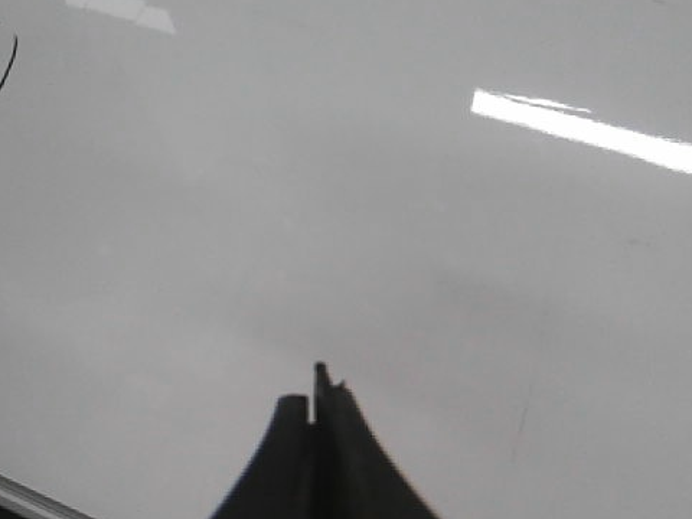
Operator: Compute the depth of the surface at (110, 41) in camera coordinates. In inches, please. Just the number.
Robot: 14.8
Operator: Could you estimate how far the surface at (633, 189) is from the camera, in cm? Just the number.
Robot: 32.0
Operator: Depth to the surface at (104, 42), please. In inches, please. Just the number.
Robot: 14.8
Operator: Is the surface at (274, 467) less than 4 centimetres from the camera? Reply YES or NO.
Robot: NO
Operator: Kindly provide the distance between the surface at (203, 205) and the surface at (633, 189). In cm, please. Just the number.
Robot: 20.7
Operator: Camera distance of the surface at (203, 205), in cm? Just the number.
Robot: 37.1
